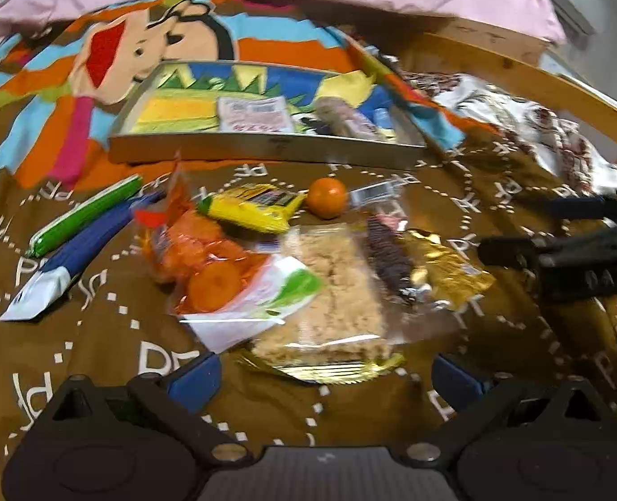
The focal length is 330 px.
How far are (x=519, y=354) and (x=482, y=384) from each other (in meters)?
0.118

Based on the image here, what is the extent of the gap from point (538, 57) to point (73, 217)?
0.759 meters

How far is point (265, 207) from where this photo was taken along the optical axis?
7.89 inches

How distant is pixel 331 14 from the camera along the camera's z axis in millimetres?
682

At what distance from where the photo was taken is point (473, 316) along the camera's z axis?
0.641ft

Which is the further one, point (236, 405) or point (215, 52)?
point (215, 52)

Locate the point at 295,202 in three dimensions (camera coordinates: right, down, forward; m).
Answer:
(-0.010, -0.036, 0.249)

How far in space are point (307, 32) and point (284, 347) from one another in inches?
25.44

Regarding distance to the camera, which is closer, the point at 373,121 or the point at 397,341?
the point at 397,341

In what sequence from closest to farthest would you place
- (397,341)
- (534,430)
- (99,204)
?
(534,430), (397,341), (99,204)

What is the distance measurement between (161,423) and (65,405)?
0.104 feet

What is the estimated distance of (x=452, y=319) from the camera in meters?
0.194

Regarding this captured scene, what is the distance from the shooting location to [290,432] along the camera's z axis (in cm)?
12.9

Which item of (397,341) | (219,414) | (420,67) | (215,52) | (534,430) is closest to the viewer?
(534,430)

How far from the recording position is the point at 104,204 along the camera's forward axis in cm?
23.4

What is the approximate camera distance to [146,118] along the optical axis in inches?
14.50

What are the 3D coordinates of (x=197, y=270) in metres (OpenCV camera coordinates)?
(-0.056, 0.009, 0.161)

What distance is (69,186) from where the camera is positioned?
246 mm

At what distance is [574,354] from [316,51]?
0.623m

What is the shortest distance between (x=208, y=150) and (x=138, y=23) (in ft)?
1.353

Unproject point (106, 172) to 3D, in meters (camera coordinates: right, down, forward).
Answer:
(-0.205, -0.082, 0.286)

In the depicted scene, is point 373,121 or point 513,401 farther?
point 373,121

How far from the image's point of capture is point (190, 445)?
59 mm
